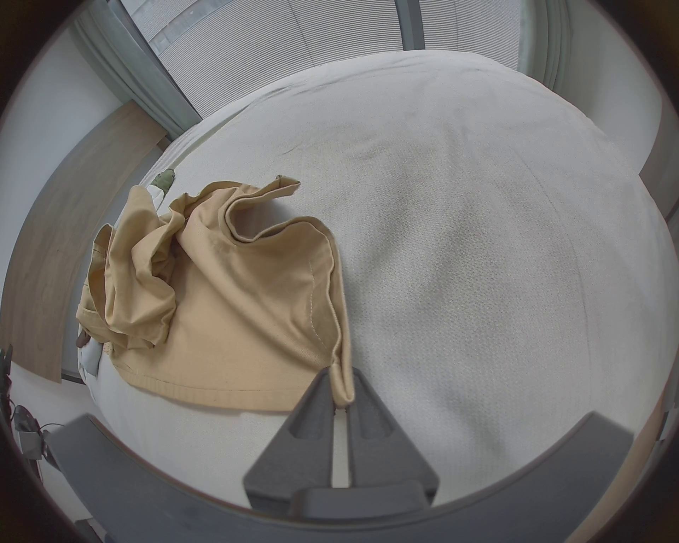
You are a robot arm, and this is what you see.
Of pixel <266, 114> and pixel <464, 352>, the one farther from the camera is pixel <266, 114>.
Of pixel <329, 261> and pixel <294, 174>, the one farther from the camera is pixel <294, 174>.
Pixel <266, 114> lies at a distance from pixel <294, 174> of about 12.6 inches.
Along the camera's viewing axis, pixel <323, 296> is 4.0 inches out.
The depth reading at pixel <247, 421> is 3.8 inches.
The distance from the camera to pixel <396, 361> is 3.6 inches.
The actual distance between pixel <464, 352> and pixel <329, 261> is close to 3.7 inches.
